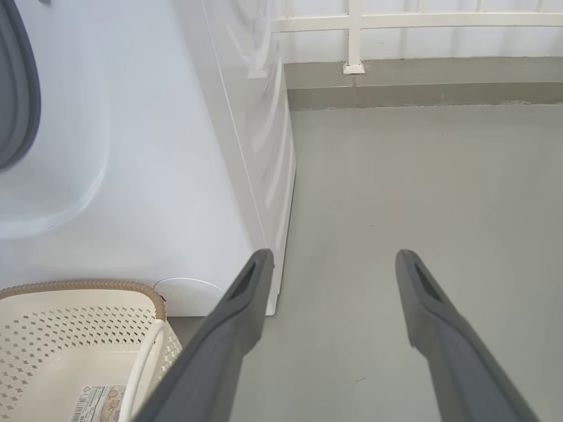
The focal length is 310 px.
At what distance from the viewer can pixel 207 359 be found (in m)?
0.068

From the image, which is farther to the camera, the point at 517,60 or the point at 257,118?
the point at 517,60

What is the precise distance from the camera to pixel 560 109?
90.8 centimetres

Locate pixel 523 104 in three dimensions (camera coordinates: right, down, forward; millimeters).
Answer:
(815, -368, 960)

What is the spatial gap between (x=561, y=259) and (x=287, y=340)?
0.543 meters

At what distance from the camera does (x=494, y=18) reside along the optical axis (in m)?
0.955

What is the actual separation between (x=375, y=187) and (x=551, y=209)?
0.398m

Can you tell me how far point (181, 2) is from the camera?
0.752ft

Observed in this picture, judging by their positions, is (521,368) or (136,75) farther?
(521,368)

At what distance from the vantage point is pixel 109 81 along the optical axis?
0.264 m

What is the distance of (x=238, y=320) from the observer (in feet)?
0.258

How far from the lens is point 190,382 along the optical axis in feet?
0.204

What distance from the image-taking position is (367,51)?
118.8 centimetres

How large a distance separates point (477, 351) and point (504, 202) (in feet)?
2.459

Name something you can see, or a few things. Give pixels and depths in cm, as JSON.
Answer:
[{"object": "washing machine", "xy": [173, 140], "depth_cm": 29.2}, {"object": "basket", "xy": [47, 348], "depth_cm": 52.1}, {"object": "white railing", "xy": [426, 20], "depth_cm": 100.7}]

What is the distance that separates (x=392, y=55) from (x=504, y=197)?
78.0 centimetres

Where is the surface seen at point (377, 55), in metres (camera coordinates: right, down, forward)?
(0.368, -0.601, 1.191)

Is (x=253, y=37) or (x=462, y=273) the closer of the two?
(x=253, y=37)
